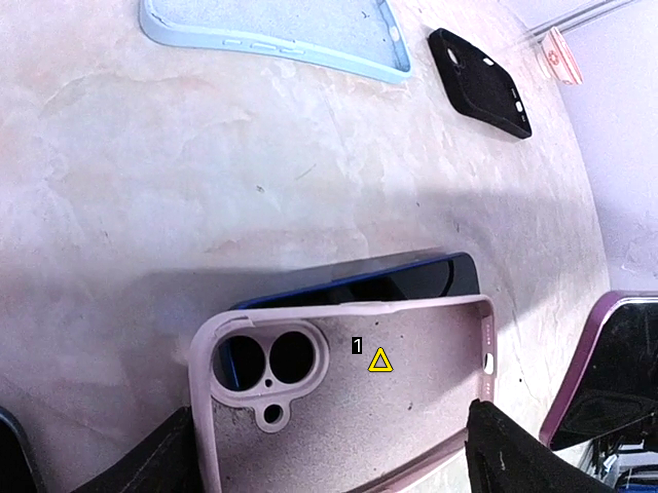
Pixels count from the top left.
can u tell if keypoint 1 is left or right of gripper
Right.
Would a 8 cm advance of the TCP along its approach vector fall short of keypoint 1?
Nope.
